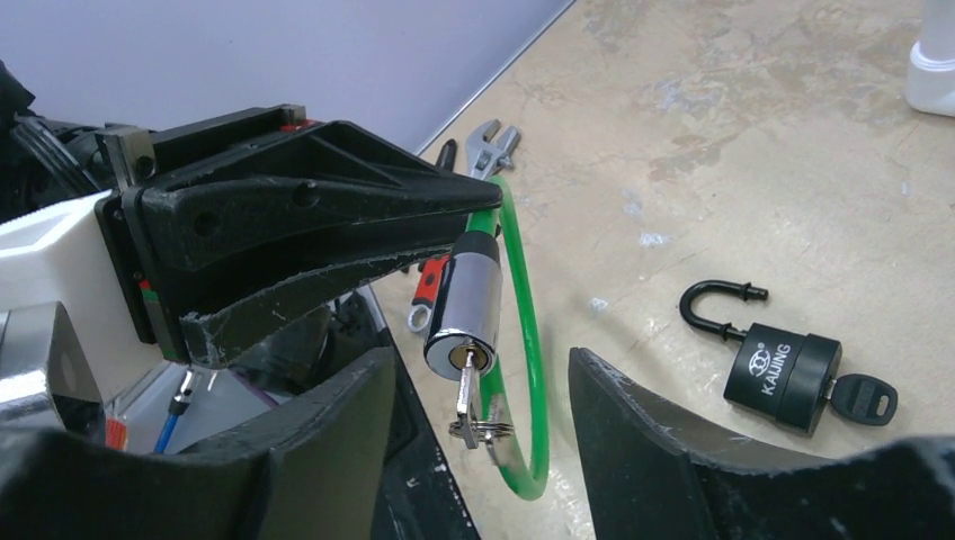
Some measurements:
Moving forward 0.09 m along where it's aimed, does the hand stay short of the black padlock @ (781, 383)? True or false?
False
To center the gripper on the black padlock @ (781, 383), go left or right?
Right
